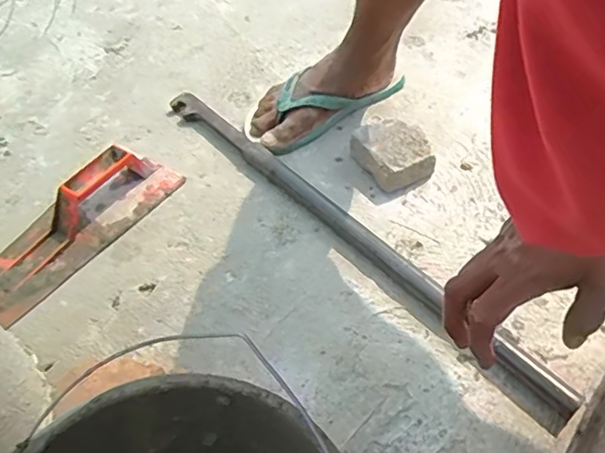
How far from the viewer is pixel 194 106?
0.684 meters

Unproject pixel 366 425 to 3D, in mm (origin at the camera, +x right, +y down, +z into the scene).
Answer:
(49, 153, 433)

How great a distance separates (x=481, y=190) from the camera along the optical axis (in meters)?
0.595

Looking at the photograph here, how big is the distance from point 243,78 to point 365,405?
46.9 centimetres

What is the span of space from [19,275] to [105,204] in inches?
4.22

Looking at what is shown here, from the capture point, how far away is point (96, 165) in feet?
1.905

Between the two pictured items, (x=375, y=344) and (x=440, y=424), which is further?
(x=375, y=344)

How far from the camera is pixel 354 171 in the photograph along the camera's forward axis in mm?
619

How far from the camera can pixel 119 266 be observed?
55.1 cm

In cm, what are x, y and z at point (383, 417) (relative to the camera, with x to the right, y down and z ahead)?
(6.2, 14.8, 43.8)

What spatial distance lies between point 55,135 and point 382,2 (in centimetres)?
40.4

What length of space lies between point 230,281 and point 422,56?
1.453 feet

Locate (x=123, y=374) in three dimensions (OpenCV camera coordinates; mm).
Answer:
(-134, 111, 428)

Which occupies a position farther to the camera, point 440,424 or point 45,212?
point 45,212

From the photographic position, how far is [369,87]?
682mm

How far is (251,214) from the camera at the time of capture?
0.584 meters

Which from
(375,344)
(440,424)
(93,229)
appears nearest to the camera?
(440,424)

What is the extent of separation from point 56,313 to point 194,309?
12.4 cm

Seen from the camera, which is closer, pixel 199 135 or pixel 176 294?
pixel 176 294

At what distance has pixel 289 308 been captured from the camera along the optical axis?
508 millimetres

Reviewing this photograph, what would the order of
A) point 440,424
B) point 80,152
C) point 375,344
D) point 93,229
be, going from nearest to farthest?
point 440,424
point 375,344
point 93,229
point 80,152

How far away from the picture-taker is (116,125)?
68.7cm

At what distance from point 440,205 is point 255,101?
274mm
